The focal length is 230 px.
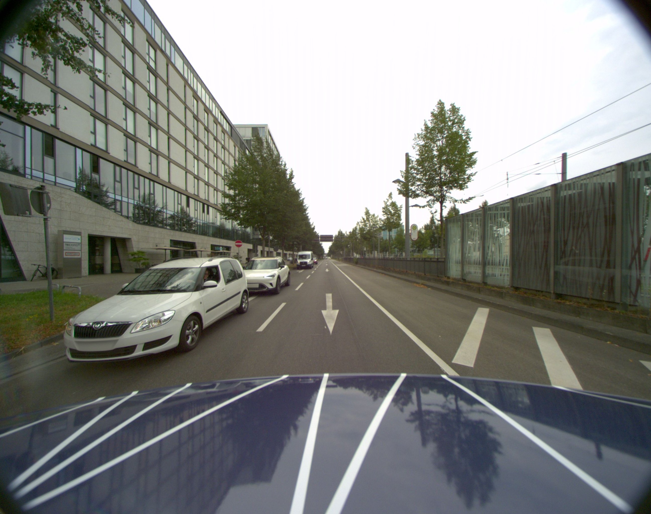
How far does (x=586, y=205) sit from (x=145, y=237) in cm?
3096

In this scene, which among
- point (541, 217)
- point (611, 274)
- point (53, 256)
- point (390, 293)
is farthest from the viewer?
point (53, 256)

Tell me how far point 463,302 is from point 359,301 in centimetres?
345

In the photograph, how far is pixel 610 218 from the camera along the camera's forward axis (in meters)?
4.36

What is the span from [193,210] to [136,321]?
120ft

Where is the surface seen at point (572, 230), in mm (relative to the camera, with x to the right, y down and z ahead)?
(5387, -638, 5011)

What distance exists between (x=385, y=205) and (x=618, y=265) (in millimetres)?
17632

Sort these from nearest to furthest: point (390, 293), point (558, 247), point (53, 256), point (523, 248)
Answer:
point (558, 247), point (523, 248), point (390, 293), point (53, 256)

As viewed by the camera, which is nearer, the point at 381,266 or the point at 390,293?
the point at 390,293

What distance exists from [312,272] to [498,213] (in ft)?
62.3

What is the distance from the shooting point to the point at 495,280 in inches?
298

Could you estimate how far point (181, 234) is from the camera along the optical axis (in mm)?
29705

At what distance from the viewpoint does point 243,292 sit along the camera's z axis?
6469mm

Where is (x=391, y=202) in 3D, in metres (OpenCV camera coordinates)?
(5.79, -5.08, 20.33)

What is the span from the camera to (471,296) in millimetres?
8125

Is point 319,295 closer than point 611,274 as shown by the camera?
No

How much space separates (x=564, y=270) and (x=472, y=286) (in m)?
3.69

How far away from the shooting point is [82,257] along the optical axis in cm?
1700

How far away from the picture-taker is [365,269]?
26325 mm

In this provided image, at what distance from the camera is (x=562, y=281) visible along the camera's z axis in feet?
17.0

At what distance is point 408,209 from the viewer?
1630cm

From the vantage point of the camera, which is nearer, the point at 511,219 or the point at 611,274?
the point at 611,274

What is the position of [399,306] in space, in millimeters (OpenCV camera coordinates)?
(2368, 1514, 7390)
